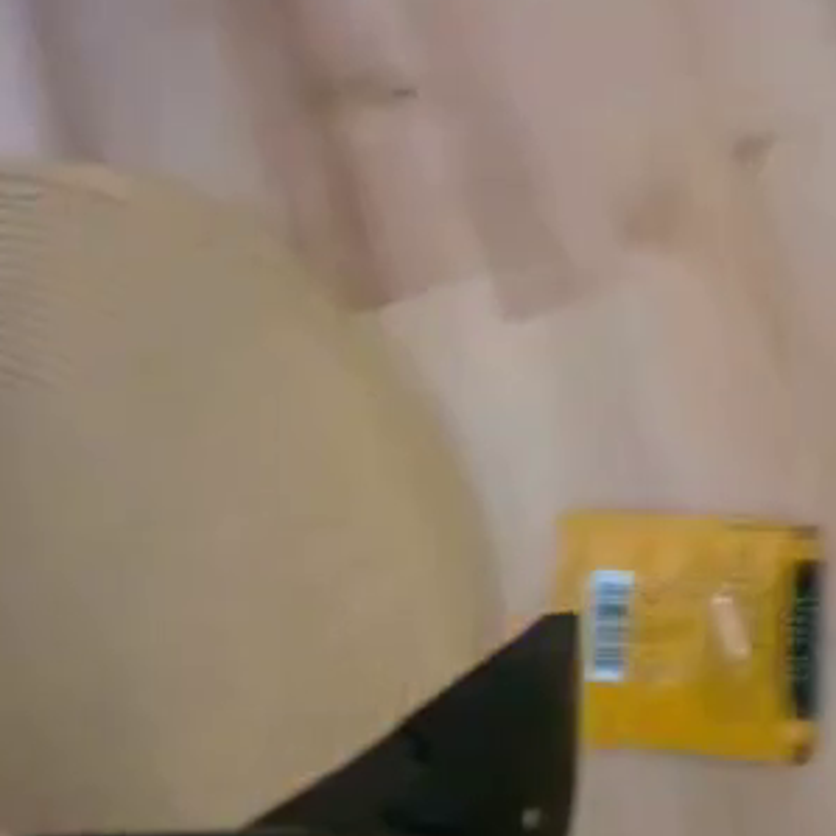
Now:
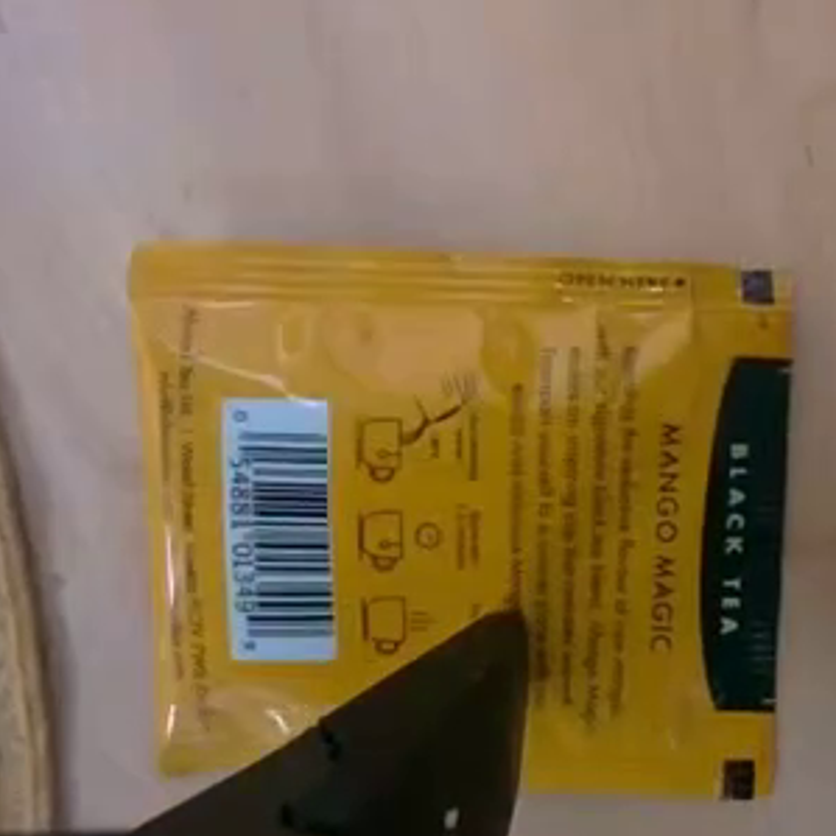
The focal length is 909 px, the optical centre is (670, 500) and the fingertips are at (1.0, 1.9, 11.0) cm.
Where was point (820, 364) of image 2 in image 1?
out of view
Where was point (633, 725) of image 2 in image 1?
[749, 725]
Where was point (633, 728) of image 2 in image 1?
[749, 727]
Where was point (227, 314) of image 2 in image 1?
[598, 536]
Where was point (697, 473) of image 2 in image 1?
[779, 608]
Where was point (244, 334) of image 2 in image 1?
[604, 544]
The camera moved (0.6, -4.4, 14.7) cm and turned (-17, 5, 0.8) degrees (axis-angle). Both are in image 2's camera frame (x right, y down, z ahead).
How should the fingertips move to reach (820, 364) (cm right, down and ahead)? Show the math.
Match in image 1: out of view, so can't triangulate
Depth ≈ 11.0 cm
Right of the camera = (x - centre x) * depth / focal length = (820 - 670) * 11.0 / 909 = 1.8 cm
Down from the camera = (y - centre y) * depth / focal length = (364 - 500) * 11.0 / 909 = -1.6 cm
From the fingertips = (right, down, depth) - fingertips = (1.8, -1.6, 11.0) - (1.0, 1.9, 11.0) = (0.8, -3.5, 0.0) cm
If I closed now, would that point be between the fingertips? no
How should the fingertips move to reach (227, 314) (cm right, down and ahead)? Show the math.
Match in image 1: (598, 536)
Lens distortion: small
Corrected for the turn = (598, 536) rotated by (17, -5, -0.8) degrees = (512, 261)
Disparity in x = 512 - 227 = 285 px
Pixels from centre = 512 - 670 = -158 px
Depth = (focal length * move right - pixels from centre * move ahead) / disparity = (909 * 0.6 - (-158) * 14.7) / 285 = (545.4 - (-2322.6)) / 285 = 2868 / 285 = 10.1 cm
Right of the camera = (x - centre x) * depth / focal length = (227 - 670) * 10.1 / 909 = -4.9 cm
Down from the camera = (y - centre y) * depth / focal length = (314 - 500) * 10.1 / 909 = -2.1 cm
From the fingertips = (right, down, depth) - fingertips = (-4.9, -2.1, 10.1) - (1.0, 1.9, 11.0) = (-5.9, -4.0, -0.9) cm
If I closed now, would that point be between the fingertips? no
